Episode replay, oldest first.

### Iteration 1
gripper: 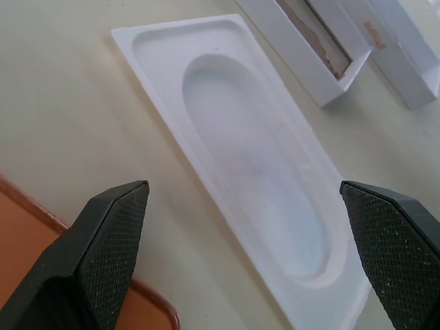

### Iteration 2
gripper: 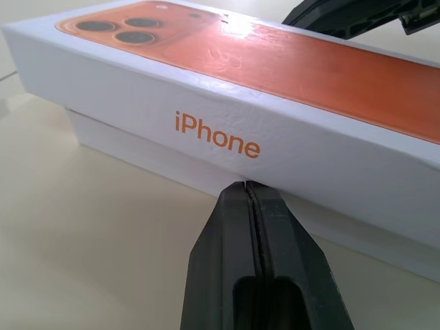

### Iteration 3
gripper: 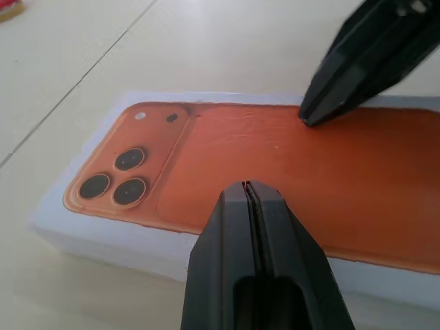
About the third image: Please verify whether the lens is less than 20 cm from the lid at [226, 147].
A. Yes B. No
A
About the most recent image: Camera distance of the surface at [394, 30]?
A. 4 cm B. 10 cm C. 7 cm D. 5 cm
B
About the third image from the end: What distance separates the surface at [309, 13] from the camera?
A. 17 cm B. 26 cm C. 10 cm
B
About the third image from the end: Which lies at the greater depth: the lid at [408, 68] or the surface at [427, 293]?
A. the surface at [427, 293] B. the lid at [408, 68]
B
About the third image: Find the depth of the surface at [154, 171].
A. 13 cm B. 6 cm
A
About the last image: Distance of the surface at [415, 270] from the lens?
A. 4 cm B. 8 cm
B
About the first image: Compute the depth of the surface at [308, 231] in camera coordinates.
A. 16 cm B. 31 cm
A
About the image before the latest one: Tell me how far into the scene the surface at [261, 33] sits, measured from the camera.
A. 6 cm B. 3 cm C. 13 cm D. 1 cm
C
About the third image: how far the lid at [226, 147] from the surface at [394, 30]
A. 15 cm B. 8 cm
B
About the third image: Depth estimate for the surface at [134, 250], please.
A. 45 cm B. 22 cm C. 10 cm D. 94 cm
C
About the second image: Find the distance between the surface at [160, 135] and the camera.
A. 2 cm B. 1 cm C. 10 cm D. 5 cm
C
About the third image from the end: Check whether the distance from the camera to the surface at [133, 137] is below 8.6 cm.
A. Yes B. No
B
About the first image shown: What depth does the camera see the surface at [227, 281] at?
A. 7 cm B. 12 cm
B
